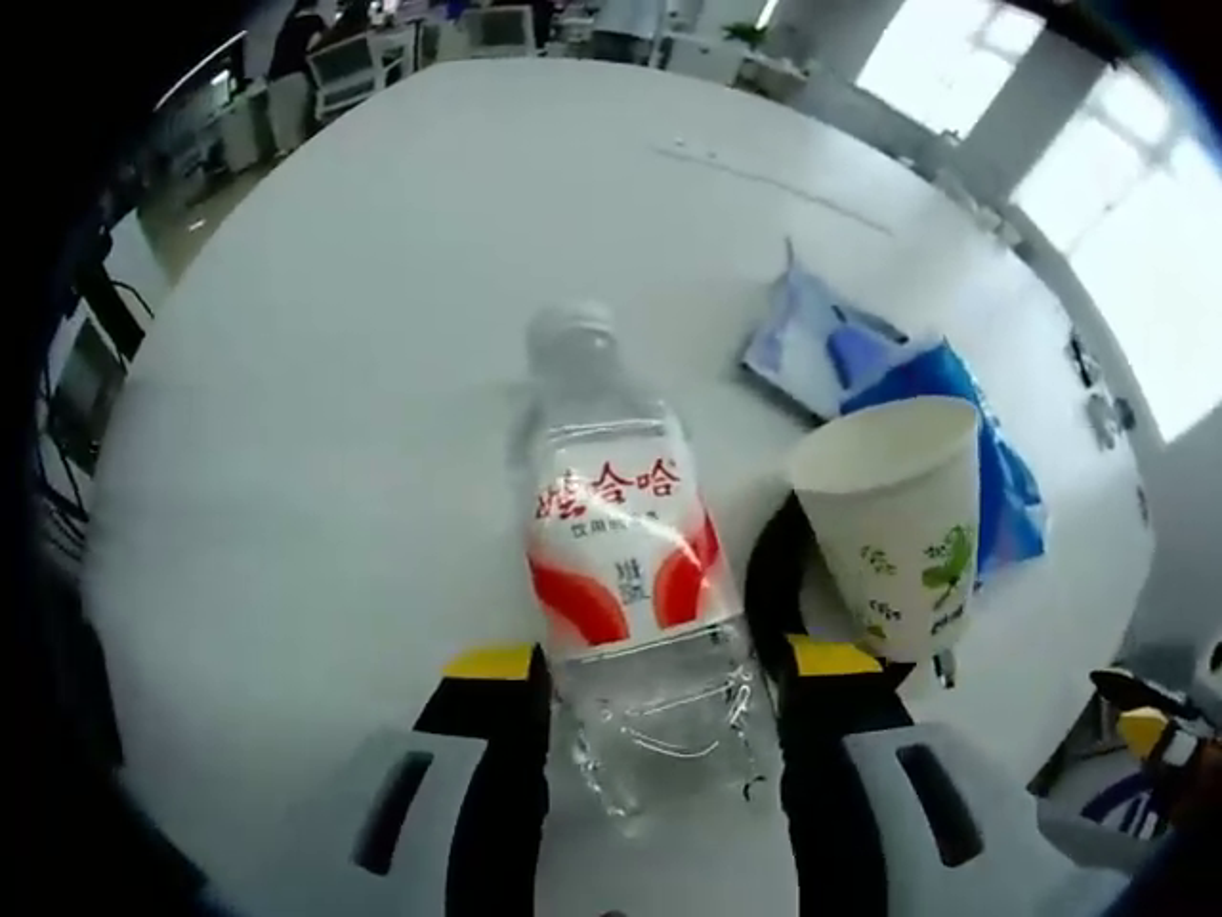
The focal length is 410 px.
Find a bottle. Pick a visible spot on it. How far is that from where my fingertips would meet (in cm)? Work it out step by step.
Where the fingertips would meet: pixel (643, 627), depth ≈ 12.4 cm
Bottle: pixel (655, 677), depth ≈ 8.5 cm
Forward = object depth - fingertip depth = 8.5 - 12.4 = -3.9 cm
Right of the fingertips ≈ 0.4 cm
Down from the fingertips ≈ -0.3 cm
Distance = √(forward² + right² + down²) = √((-3.9)² + 0.4² + (-0.3)²) = 3.9 cm
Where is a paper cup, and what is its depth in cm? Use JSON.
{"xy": [913, 495], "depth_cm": 8.7}
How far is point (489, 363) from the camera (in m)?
0.162
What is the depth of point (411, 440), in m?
0.140
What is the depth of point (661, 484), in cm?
9.5
